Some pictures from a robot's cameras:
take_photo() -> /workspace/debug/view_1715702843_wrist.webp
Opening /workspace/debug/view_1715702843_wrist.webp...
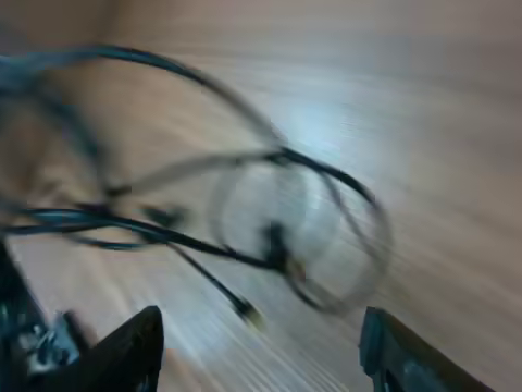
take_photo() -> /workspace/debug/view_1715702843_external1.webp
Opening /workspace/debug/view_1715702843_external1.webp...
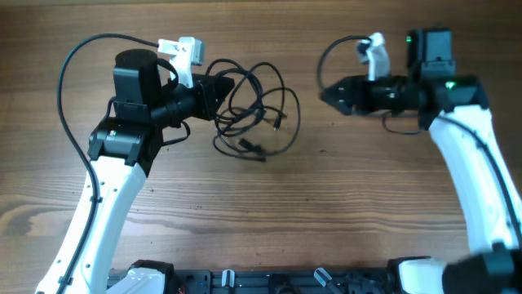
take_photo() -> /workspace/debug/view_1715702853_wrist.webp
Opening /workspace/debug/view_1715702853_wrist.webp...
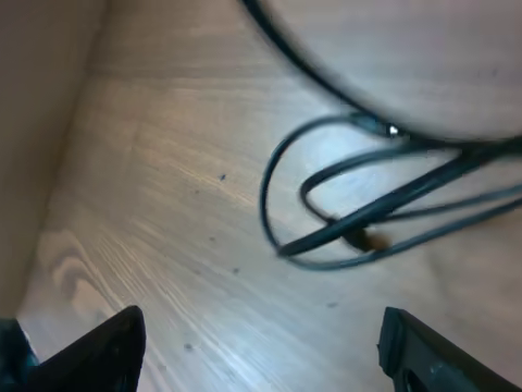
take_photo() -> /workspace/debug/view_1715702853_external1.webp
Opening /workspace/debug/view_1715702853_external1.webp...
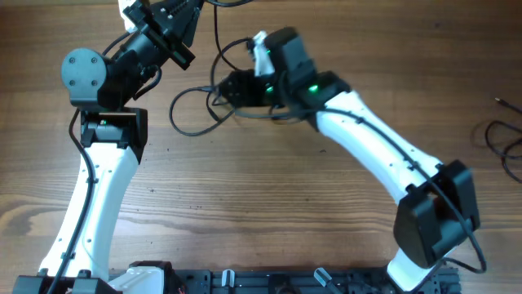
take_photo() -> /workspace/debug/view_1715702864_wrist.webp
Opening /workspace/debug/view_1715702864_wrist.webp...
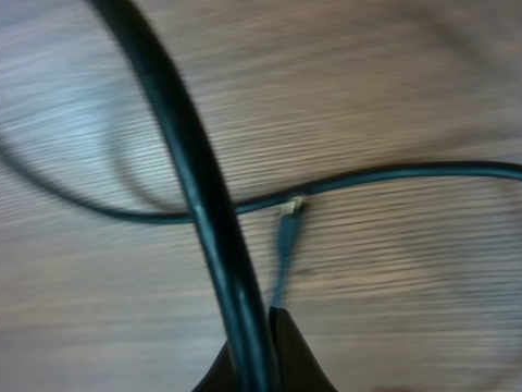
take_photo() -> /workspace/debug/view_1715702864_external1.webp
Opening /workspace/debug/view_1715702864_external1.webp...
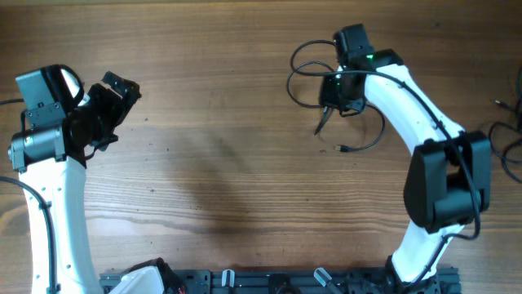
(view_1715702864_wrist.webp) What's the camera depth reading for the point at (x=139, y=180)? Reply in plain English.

It's about 0.172 m away.

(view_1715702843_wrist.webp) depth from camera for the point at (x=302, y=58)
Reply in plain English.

0.433 m.

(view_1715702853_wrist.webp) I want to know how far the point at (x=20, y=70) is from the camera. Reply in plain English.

About 0.612 m.

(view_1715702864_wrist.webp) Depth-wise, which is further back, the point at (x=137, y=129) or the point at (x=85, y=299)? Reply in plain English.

The point at (x=85, y=299) is deeper.

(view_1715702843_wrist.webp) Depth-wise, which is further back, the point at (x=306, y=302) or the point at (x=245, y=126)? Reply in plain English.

The point at (x=245, y=126) is further away.

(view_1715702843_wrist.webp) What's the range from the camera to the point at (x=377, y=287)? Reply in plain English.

The point at (x=377, y=287) sits about 0.315 m away.

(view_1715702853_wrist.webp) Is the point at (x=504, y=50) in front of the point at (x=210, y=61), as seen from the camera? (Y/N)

Y

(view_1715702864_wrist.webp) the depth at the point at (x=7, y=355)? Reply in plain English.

Depth: 0.221 m.

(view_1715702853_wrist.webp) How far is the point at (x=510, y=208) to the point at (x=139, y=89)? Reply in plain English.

It comes to 0.495 m.

